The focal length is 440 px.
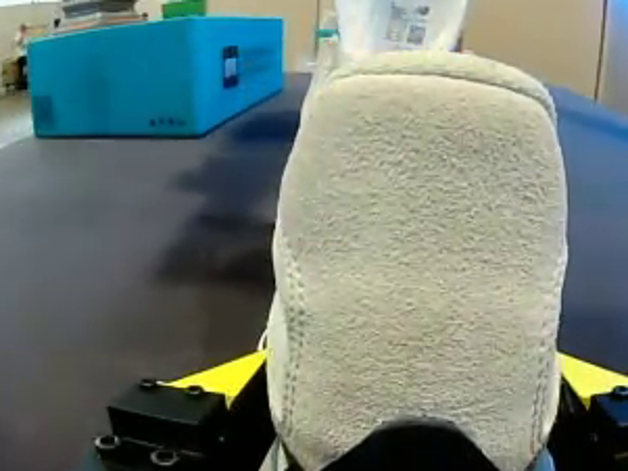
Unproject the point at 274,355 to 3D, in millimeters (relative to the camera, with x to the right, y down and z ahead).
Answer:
(-9, 26, 93)

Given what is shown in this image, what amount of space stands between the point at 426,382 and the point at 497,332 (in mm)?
17

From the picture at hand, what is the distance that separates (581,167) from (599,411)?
38.5 cm

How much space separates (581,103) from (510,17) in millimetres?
1448

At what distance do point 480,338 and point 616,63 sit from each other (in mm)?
2338

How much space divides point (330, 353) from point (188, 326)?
0.439 ft

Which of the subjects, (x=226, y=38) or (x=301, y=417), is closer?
(x=301, y=417)

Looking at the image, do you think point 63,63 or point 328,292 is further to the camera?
point 63,63

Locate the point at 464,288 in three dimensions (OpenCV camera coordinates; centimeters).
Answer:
(2.8, 1.0, 7.9)

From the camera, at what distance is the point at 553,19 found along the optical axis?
173.9 centimetres

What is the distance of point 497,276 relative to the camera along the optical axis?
0.078 meters

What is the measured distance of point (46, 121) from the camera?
1.774 ft

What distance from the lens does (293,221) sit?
8.8 centimetres

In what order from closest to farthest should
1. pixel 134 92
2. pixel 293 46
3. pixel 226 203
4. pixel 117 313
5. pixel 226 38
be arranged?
pixel 117 313 < pixel 226 203 < pixel 134 92 < pixel 226 38 < pixel 293 46

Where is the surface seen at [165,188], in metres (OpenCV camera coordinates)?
(-0.127, -0.037, 0.359)

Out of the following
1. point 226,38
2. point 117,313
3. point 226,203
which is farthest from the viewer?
point 226,38

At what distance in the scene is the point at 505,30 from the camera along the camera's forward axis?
188.1cm

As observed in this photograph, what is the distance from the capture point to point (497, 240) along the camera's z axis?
78 millimetres

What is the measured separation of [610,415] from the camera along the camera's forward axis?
67mm

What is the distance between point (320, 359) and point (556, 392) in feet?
0.161

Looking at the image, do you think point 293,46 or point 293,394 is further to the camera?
point 293,46

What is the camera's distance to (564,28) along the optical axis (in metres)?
1.733

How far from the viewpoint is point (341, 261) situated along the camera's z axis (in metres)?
0.085
